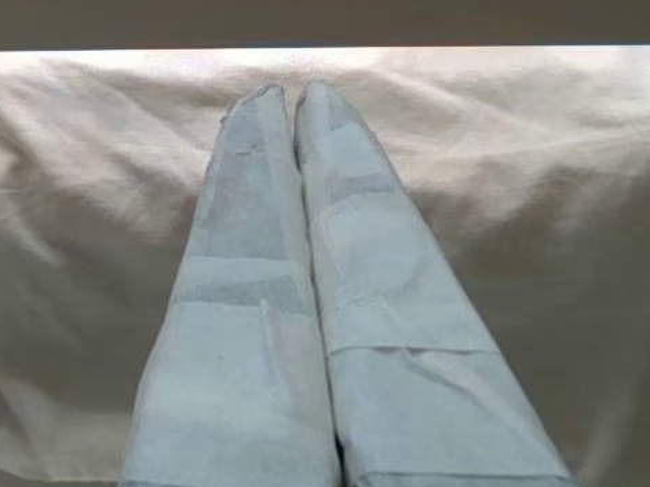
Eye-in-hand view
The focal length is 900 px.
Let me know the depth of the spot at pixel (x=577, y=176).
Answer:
66.7 centimeters
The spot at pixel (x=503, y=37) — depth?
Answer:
41.7 centimeters
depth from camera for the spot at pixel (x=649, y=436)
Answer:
72.8 centimeters
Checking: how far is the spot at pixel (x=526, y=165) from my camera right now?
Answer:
67.2 centimeters
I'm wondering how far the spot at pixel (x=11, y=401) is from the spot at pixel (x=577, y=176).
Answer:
46.6 centimeters
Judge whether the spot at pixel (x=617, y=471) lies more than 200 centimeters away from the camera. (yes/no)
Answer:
no
